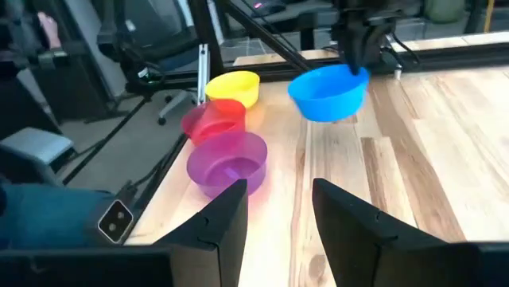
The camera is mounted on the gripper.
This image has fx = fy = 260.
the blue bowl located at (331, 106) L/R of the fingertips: Right.
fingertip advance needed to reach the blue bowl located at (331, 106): 249 mm.
